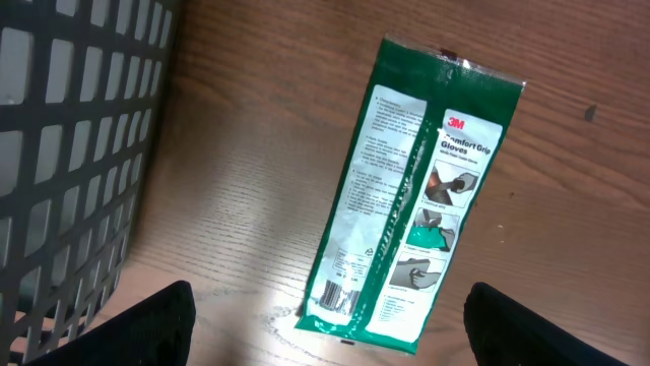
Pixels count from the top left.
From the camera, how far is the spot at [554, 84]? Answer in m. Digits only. 0.311
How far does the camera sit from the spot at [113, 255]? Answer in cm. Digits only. 26.2
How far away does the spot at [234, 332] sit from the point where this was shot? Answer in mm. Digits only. 363
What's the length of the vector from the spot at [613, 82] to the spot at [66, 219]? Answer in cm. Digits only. 45.2
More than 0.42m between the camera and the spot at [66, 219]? No
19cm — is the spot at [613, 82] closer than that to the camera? No
